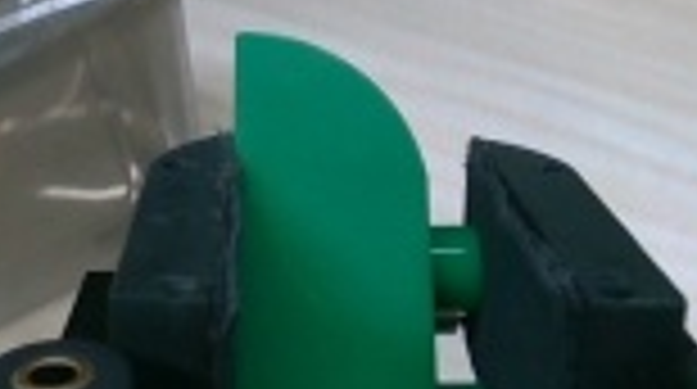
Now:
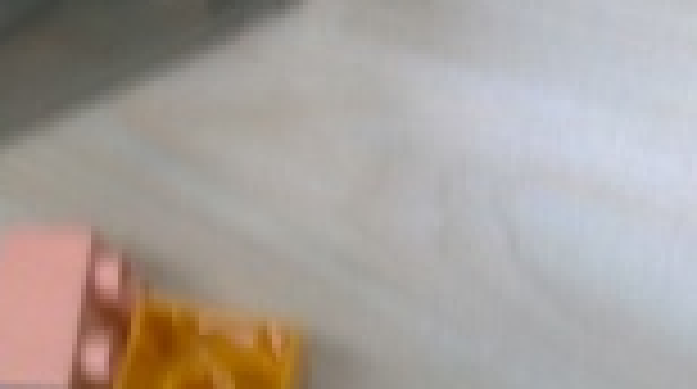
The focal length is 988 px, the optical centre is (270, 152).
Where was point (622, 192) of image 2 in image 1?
out of view
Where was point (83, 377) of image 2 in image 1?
out of view
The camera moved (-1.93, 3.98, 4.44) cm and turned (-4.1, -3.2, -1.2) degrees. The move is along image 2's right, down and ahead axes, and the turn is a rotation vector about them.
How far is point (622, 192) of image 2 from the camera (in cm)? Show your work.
Match in image 1: out of view, so can't triangulate
Depth ≈ 20.8 cm
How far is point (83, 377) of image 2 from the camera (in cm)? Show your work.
Match in image 1: out of view, so can't triangulate
Depth ≈ 18.0 cm
